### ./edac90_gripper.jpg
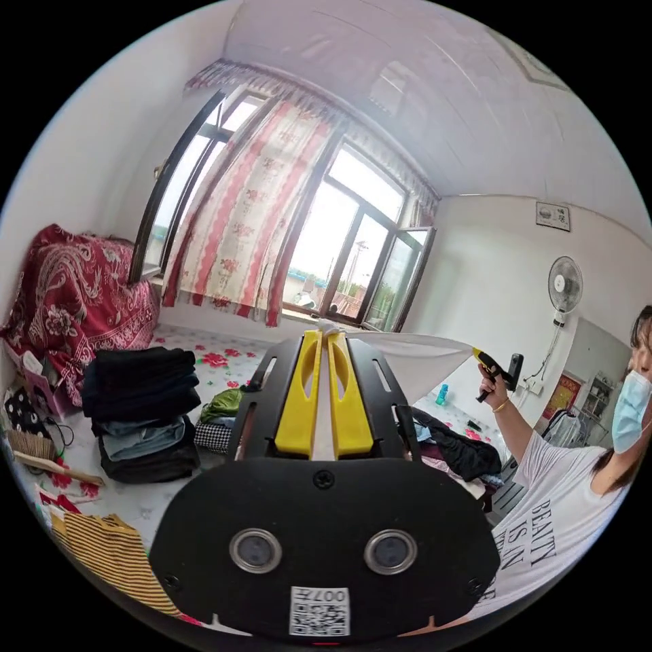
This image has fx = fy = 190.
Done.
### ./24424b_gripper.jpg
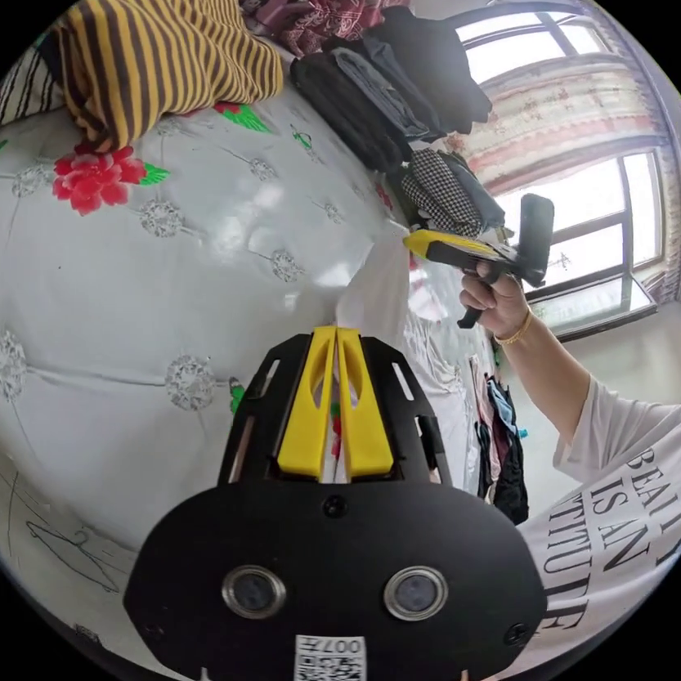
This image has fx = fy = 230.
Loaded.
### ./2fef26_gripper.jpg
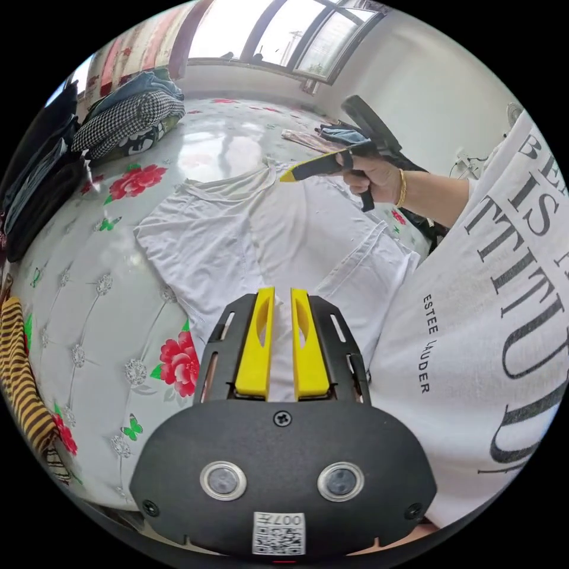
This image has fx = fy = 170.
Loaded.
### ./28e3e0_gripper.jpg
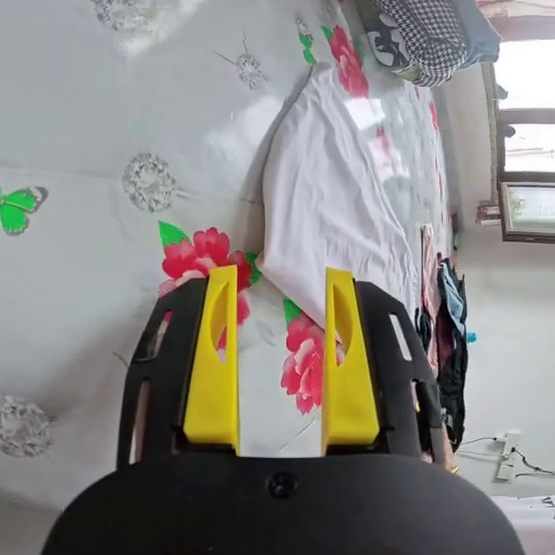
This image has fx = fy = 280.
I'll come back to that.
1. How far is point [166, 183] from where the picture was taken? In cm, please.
14.6 cm.
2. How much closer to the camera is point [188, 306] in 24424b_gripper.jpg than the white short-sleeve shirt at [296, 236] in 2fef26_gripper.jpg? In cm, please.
15.7 cm.
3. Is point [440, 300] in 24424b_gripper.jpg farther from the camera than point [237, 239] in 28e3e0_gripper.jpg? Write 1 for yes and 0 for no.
1
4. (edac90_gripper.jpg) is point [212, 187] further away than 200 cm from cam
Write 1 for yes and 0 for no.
0
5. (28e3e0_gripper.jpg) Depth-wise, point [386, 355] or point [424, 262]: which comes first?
Point [386, 355].
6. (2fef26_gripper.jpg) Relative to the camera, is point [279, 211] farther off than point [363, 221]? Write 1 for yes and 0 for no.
0
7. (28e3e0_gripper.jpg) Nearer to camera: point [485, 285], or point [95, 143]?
Point [95, 143].
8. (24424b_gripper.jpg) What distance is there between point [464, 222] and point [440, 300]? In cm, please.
23.2 cm.
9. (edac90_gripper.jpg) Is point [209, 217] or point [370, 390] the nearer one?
Point [370, 390].
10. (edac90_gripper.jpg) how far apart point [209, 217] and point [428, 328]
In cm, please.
247.2 cm.
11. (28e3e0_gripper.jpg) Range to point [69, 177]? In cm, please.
10.3 cm.
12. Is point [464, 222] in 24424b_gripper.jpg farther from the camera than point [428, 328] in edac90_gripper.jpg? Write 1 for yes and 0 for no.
0
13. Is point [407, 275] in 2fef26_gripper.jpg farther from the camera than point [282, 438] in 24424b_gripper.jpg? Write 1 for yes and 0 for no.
1
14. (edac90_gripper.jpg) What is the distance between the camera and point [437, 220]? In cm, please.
205.4 cm.
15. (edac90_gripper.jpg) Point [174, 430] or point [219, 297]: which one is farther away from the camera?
Point [219, 297].
